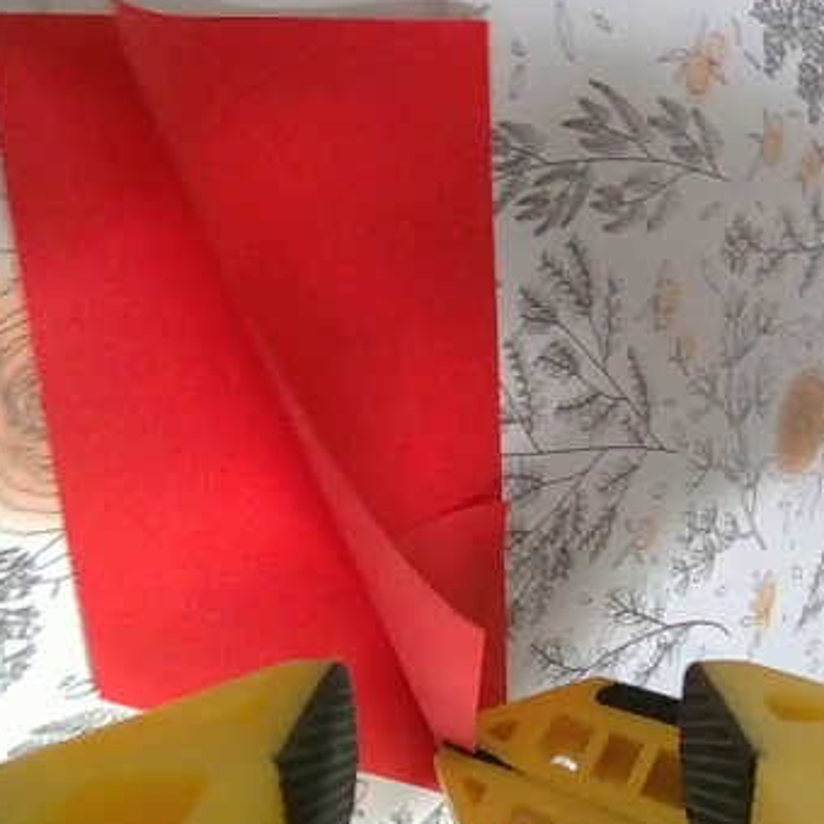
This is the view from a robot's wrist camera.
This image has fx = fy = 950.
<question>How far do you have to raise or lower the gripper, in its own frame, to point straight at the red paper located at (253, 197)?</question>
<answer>up: 2.6 cm</answer>
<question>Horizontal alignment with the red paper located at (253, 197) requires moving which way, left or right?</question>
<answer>left</answer>
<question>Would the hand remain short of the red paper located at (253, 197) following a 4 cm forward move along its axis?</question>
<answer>yes</answer>
